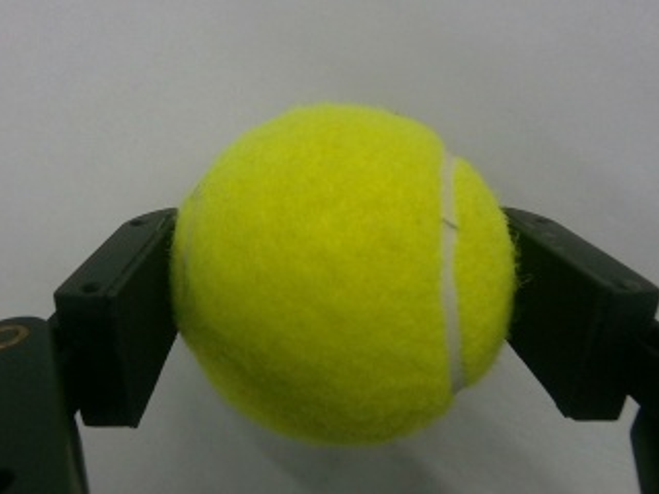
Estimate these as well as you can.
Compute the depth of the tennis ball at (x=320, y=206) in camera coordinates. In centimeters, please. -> Around 6.8 centimeters.
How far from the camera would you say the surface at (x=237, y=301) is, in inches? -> About 2.7 inches from the camera.
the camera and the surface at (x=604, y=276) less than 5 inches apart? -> Yes
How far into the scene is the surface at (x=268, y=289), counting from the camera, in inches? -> It's roughly 2.6 inches from the lens.
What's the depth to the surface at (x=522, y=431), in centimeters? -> The depth is 12.3 centimeters.
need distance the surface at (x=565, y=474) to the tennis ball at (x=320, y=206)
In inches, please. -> Around 4.2 inches.
